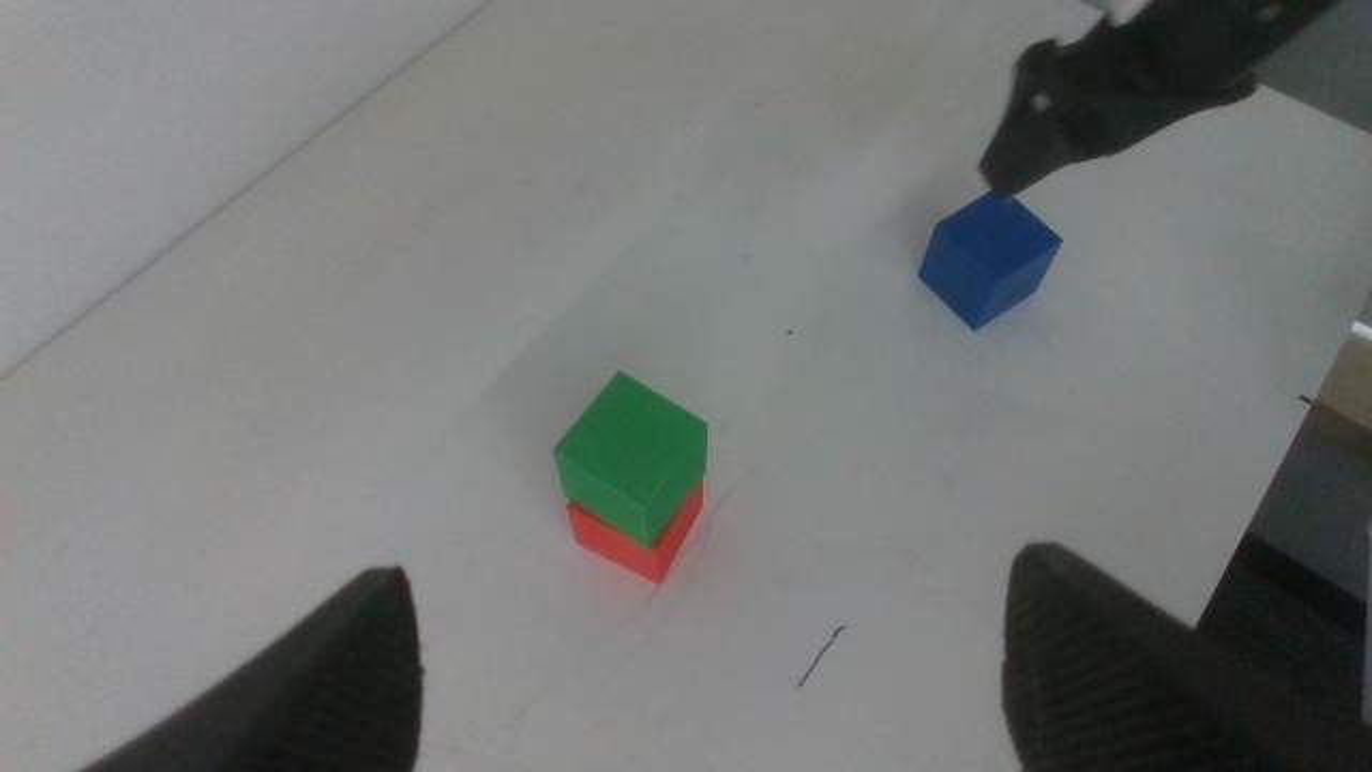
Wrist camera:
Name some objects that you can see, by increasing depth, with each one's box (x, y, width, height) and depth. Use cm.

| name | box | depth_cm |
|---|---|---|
| green cube | [553, 373, 154, 172] | 41.5 |
| red cube | [568, 480, 135, 103] | 47.9 |
| blue cube | [920, 193, 141, 137] | 55.0 |

